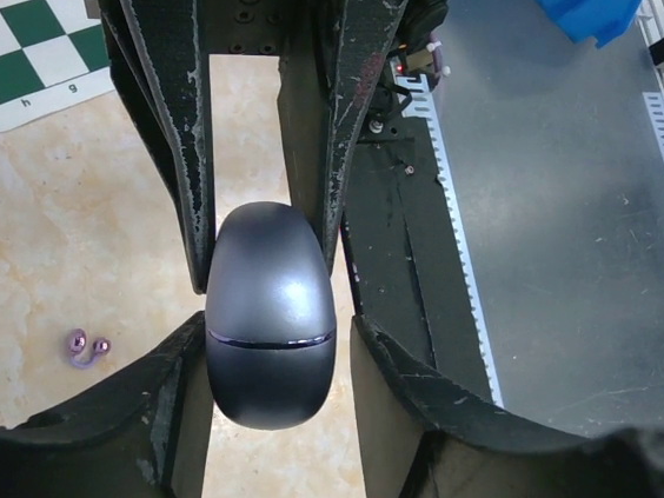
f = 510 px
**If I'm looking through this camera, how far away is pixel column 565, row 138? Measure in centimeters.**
61.9 cm

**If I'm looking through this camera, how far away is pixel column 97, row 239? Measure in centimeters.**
36.6 cm

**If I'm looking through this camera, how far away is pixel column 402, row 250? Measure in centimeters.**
48.0 cm

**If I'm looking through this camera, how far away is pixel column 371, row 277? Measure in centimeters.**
46.0 cm

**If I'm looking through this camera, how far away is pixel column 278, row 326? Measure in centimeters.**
9.5 cm

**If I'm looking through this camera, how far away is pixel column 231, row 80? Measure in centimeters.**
45.1 cm

